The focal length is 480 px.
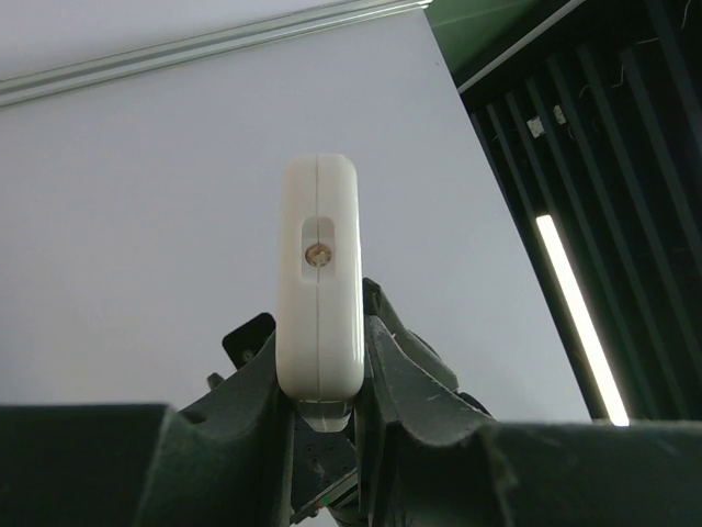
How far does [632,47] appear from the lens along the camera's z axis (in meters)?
1.759

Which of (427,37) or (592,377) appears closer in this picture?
(427,37)

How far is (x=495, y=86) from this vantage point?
90.89 inches

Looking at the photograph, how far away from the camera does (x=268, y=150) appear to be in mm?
820

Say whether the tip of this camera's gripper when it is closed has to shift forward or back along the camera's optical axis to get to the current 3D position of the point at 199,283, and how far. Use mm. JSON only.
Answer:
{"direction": "forward", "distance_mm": 614}

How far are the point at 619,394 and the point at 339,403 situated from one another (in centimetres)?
274.1

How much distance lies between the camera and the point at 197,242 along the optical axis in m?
0.769

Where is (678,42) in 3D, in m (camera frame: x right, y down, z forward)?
(1.083, -0.732, 1.599)

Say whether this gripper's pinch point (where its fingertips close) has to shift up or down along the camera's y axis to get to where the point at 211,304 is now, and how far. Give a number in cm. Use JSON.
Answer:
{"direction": "down", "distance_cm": 4.8}

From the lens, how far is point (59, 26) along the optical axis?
0.619m

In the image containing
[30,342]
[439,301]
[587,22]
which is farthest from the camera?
[587,22]

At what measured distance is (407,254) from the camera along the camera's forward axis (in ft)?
2.887

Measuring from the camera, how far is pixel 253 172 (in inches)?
31.87

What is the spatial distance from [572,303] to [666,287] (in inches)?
21.70

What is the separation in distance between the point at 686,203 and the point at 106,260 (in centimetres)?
192.6

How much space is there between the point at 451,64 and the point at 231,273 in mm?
1748

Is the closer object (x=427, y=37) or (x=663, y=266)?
(x=427, y=37)

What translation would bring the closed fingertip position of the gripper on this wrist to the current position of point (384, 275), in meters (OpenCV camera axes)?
(0.065, 0.002, 0.711)

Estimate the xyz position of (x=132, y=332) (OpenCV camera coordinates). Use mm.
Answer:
(-342, 107, 724)

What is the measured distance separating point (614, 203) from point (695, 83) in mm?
557

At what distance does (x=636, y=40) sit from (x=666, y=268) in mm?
880

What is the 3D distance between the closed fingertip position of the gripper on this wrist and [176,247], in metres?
0.671

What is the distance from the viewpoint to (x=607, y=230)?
221.4 centimetres

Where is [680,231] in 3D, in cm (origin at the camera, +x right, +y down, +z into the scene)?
(131.3, -12.9, 192.8)

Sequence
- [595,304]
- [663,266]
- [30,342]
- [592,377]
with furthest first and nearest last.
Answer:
[592,377] > [595,304] > [663,266] > [30,342]

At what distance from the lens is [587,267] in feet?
7.748

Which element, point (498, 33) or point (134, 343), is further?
point (498, 33)
